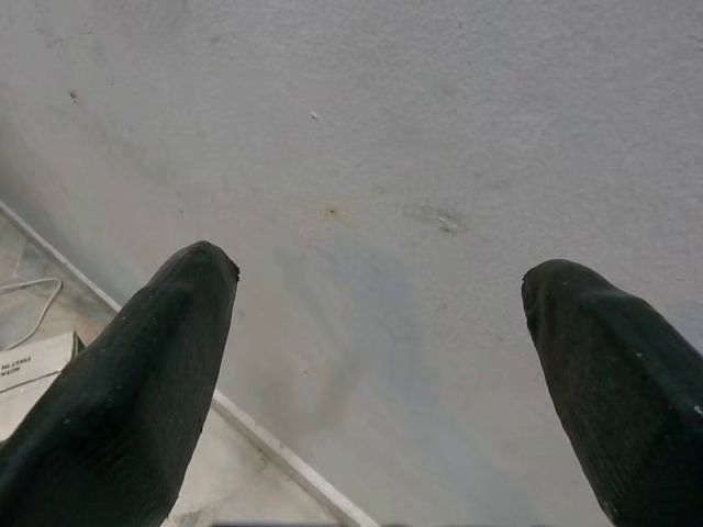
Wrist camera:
how far away is pixel (x=314, y=19) from the camera in this shot
[mm]
Somewhere near 209 mm.
depth of pixel (x=487, y=276)
[mm]
234 mm.
In this picture, how far from the camera is pixel (x=225, y=257), in mm?
98 mm, roughly.
